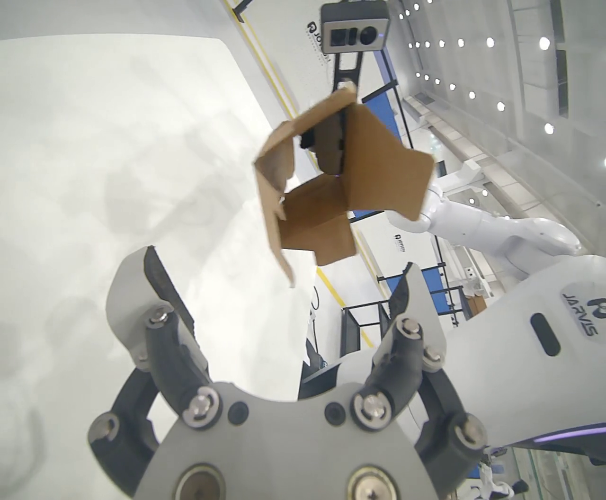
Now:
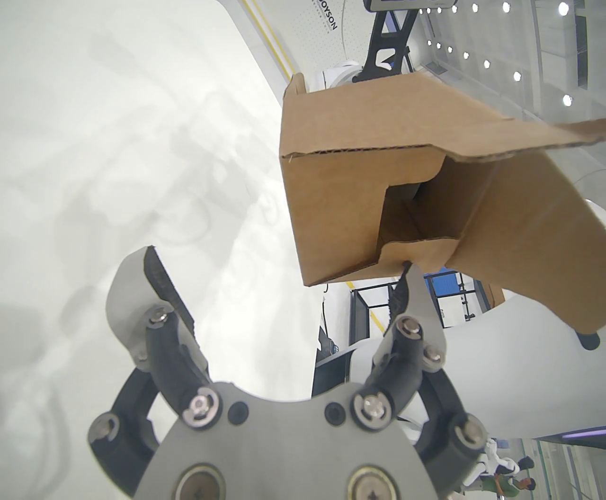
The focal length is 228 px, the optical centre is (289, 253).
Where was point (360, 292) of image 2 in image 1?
[351, 311]
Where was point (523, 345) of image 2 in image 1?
[497, 354]
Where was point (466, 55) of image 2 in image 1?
[452, 86]
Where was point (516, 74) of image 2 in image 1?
[500, 104]
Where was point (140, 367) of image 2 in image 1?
on the gripper
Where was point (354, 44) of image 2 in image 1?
hidden
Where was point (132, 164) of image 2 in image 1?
[138, 177]
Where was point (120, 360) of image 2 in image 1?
[116, 350]
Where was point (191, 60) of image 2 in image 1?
[194, 89]
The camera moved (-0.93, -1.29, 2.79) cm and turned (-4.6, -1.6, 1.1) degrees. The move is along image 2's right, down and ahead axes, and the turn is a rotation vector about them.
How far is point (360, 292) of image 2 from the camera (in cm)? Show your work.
Same point in image 1: (351, 311)
Lens distortion: small
Without the rotation = (351, 311) rotated by (4.6, 1.6, -1.1) degrees = (358, 291)
Parallax in x = 358 − 360 = -2 px, too small to triangulate
Estimated depth ≈ 253.8 cm
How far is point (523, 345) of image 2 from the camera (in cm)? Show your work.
Same point in image 1: (497, 354)
Lens distortion: too large to triangulate
Estimated depth ≈ 32.5 cm
